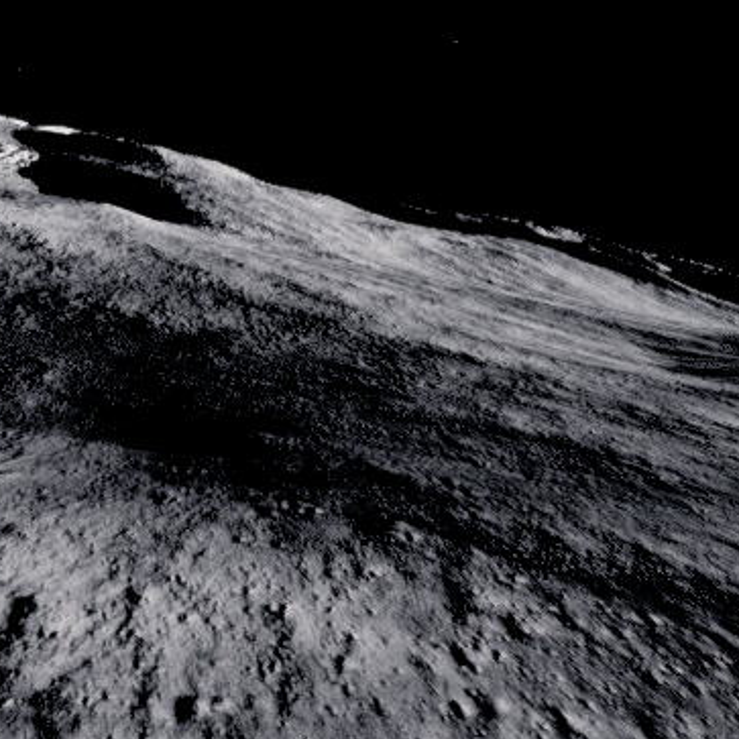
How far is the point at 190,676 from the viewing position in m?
14.9

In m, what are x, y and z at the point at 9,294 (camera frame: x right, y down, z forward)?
(-38.75, -8.14, 69.14)

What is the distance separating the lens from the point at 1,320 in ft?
203

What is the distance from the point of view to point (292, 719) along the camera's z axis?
45.4ft

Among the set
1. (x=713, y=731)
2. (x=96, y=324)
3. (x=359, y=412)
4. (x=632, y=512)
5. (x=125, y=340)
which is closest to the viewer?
(x=713, y=731)

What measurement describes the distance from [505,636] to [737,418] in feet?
159

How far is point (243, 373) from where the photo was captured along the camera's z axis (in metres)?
53.5

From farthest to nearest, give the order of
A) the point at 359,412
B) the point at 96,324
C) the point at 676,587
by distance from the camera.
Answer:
the point at 96,324
the point at 359,412
the point at 676,587

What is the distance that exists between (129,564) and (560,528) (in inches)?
668

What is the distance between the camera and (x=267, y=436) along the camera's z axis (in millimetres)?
38576

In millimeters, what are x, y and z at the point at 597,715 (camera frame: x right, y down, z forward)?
(5191, 7874, 15325)

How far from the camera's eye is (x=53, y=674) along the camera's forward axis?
14.5m

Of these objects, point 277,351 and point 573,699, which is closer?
point 573,699

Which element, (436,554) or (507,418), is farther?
(507,418)

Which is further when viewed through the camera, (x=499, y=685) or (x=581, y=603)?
(x=581, y=603)

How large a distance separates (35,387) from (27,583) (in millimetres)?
31557

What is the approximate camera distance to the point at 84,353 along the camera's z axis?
5570cm

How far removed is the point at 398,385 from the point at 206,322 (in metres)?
27.7

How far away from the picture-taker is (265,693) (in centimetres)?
1465

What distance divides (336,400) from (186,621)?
30513mm

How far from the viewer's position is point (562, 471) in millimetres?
35760

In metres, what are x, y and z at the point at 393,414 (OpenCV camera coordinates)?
(1.65, 3.03, 44.87)

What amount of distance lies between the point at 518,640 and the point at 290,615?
20.7 ft
